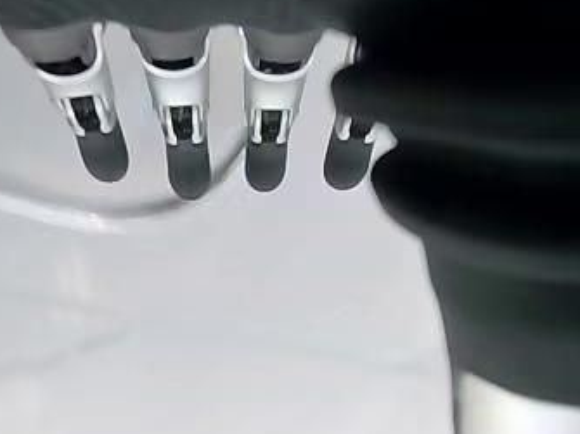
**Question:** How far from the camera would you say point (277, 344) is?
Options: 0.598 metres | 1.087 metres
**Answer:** 0.598 metres

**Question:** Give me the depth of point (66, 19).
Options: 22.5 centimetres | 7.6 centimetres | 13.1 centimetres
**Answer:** 7.6 centimetres

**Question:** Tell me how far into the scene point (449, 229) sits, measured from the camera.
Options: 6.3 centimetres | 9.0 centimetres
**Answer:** 6.3 centimetres

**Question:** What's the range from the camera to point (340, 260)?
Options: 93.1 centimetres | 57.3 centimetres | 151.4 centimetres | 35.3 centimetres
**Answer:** 57.3 centimetres

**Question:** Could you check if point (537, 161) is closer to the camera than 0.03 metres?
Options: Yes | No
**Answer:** No

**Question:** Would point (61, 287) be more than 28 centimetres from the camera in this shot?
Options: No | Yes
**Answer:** Yes

